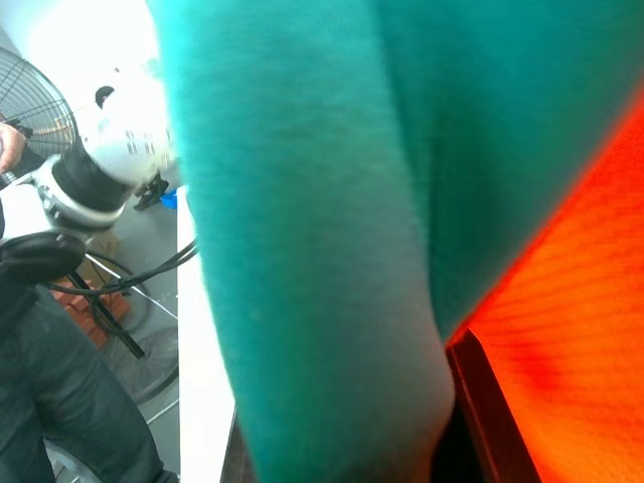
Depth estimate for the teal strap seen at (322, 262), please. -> That's 5.4 cm.
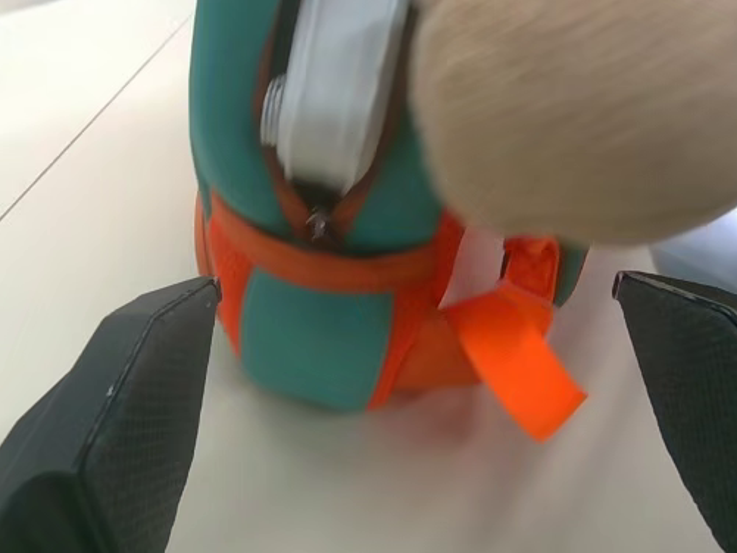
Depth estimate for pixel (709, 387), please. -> That's 7.7 cm.
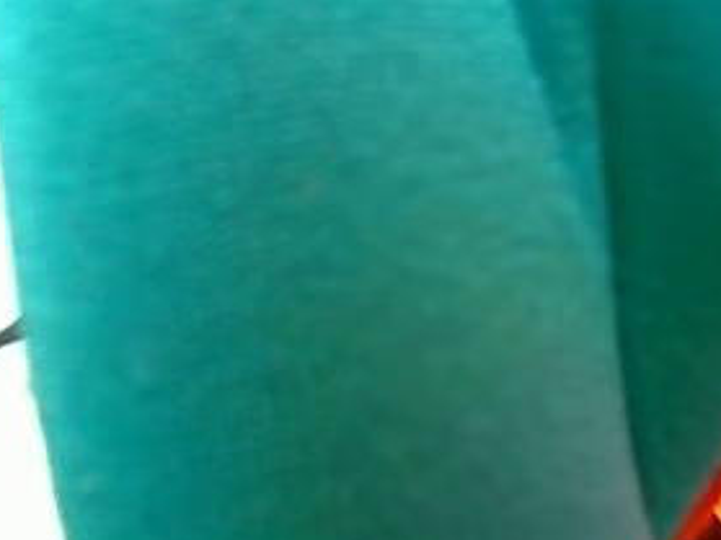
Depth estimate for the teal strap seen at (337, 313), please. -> That's 5.3 cm.
